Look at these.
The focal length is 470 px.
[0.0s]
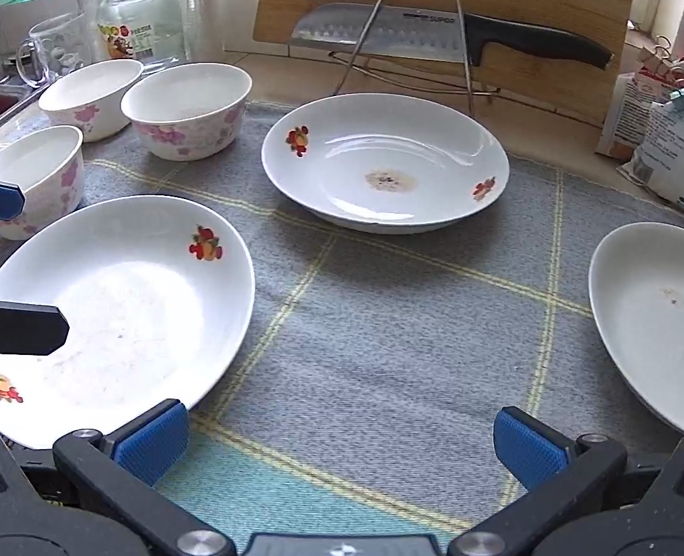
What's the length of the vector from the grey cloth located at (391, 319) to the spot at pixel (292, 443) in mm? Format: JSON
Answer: {"value_mm": 91}
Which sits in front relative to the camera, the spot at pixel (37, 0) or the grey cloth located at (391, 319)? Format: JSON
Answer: {"value": "grey cloth located at (391, 319)"}
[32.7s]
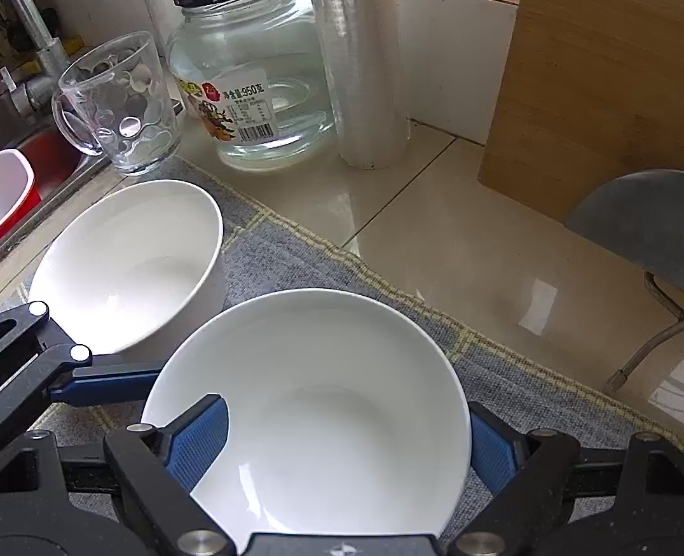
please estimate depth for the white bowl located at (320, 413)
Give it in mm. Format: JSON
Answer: {"value_mm": 153}
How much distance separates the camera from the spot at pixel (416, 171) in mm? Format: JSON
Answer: {"value_mm": 297}
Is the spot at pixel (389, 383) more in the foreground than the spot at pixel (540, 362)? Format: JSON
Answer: {"value": true}
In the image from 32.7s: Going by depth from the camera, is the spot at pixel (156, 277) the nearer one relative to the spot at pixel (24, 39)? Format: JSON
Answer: {"value": true}
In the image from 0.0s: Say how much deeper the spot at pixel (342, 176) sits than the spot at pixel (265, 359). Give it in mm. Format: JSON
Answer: {"value_mm": 102}
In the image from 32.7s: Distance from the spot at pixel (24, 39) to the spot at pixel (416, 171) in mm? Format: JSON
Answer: {"value_mm": 770}
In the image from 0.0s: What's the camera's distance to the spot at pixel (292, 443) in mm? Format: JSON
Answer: {"value_mm": 215}
